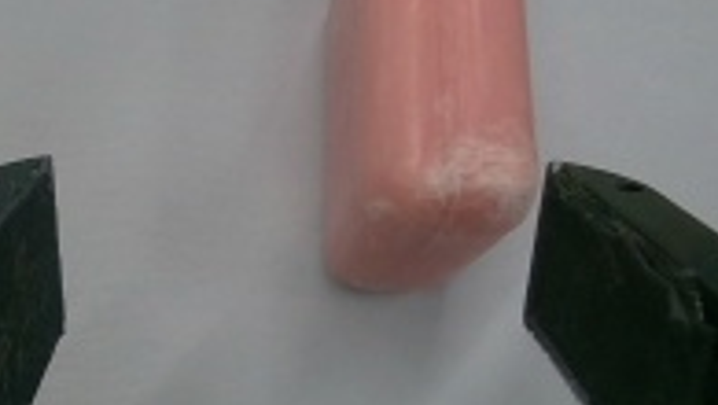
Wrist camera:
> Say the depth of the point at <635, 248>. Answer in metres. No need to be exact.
0.09m.
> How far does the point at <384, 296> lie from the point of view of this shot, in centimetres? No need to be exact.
18cm.
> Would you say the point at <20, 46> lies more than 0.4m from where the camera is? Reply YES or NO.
NO.
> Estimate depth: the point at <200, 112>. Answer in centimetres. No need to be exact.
19cm.
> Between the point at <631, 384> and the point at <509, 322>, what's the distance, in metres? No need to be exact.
0.09m.
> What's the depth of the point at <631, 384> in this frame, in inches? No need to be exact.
4in.
